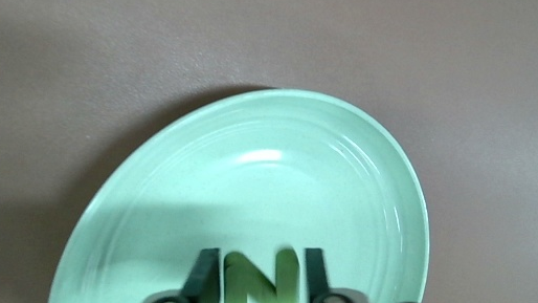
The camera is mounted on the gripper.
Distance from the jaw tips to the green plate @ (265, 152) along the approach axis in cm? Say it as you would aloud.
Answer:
Four centimetres.
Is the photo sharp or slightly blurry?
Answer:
Slightly blurry
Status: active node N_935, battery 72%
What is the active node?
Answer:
The active node is N_935.
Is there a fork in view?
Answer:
No, there isn't
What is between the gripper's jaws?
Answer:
A green object with two rounded tips
